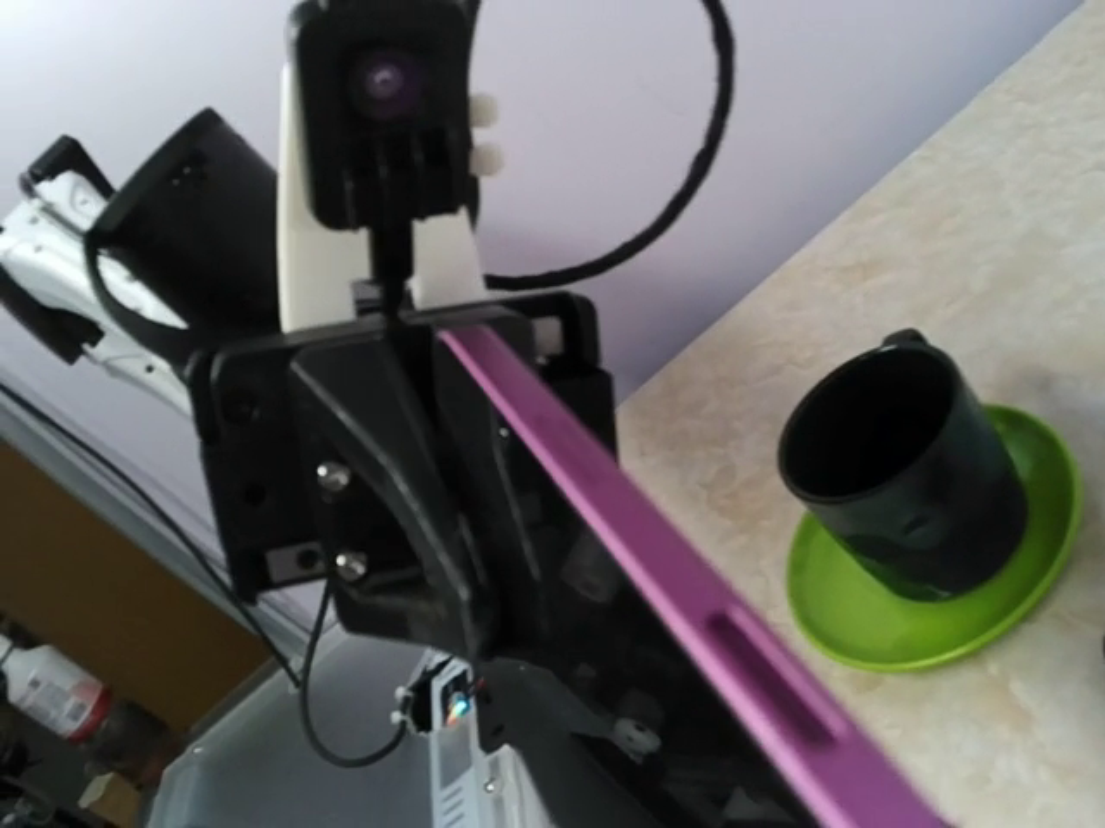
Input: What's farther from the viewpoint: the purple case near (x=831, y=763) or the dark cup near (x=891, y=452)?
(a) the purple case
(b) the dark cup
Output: b
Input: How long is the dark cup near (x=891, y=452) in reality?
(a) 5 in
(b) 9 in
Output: a
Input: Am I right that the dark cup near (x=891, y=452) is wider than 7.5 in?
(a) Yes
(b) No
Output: b
